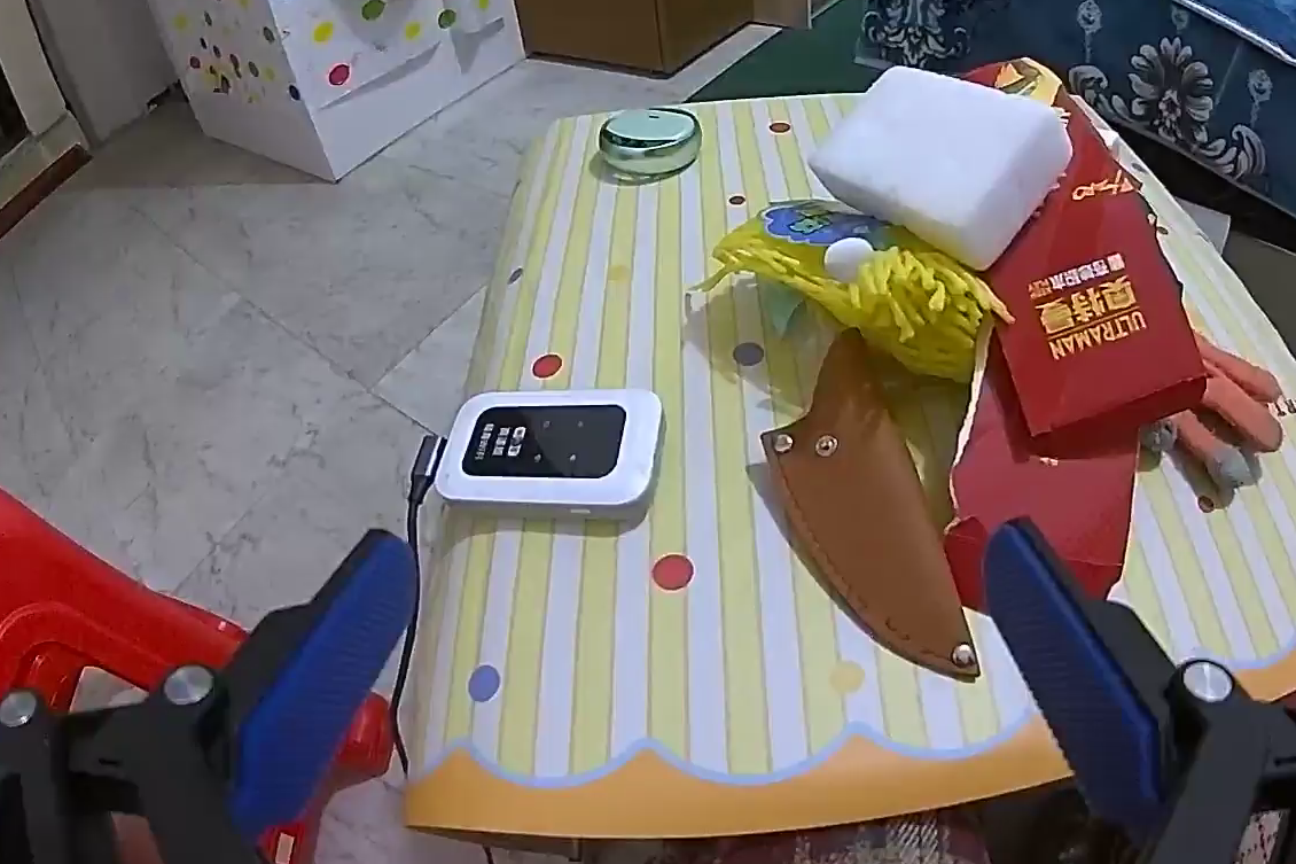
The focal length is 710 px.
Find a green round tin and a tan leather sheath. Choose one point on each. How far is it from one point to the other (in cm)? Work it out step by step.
Green round tin: pixel (649, 137), depth: about 44.7 cm
Tan leather sheath: pixel (861, 521), depth: about 25.3 cm
Difference across the image: about 22.1 cm
Depth difference = 44.7 - 25.3 = 19.4 cm
Distance = sqrt(difference across the image^2 + depth difference^2) = sqrt(22.1^2 + 19.4^2) = 29.4 cm
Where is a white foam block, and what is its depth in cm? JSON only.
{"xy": [942, 160], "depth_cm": 25.9}
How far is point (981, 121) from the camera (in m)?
0.255
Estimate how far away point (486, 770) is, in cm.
20.9
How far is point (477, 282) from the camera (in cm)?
108.7
